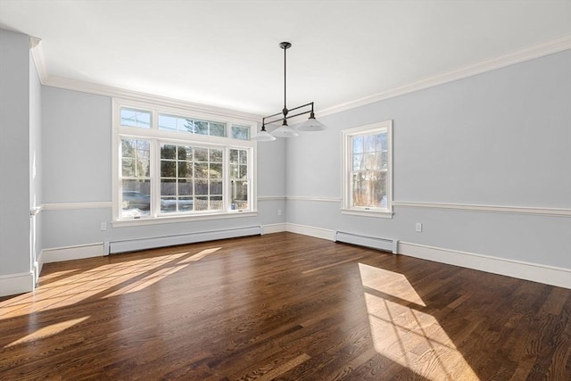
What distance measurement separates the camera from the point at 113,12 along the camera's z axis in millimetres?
2605

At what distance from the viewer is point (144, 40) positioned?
3.10 metres

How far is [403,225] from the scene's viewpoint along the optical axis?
15.1 feet

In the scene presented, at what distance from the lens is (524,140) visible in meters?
3.39

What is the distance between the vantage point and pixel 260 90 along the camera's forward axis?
15.5 ft

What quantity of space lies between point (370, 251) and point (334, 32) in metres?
3.38

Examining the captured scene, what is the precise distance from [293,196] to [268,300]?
398 cm

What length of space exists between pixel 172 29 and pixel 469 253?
4.45 m

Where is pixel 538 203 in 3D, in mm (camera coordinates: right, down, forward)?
(2889, 153, 3299)

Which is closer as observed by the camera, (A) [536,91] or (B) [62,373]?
(B) [62,373]

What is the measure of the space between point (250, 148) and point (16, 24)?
4.02m

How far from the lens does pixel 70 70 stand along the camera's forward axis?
12.7ft

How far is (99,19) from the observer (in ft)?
8.93

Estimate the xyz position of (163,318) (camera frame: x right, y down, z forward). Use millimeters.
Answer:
(-1030, 1079, 2443)

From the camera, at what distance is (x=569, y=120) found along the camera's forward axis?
308 cm

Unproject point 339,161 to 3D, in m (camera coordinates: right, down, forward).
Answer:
(1.05, -0.56, 5.63)

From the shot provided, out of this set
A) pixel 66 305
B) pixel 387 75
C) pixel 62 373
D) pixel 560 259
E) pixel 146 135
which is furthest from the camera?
pixel 146 135

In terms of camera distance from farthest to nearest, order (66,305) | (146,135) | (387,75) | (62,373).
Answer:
(146,135) > (387,75) > (66,305) > (62,373)

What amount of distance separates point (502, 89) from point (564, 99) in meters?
0.60

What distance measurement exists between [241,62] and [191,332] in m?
3.06

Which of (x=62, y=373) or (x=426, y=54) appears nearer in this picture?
(x=62, y=373)

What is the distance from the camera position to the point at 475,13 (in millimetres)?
2635

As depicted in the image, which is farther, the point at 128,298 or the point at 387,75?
the point at 387,75
